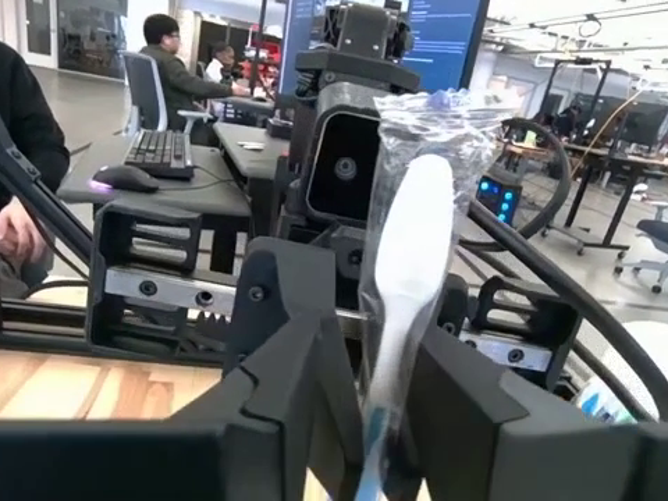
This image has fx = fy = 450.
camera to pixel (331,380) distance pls 11.0 cm
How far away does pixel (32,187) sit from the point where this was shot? 43.9 cm
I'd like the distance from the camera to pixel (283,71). 128.7 cm
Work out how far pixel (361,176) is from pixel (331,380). 9.6 cm
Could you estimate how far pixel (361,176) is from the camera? 18.2 cm
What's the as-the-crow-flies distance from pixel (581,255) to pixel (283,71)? 403.8 cm
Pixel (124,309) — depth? 16.7 cm
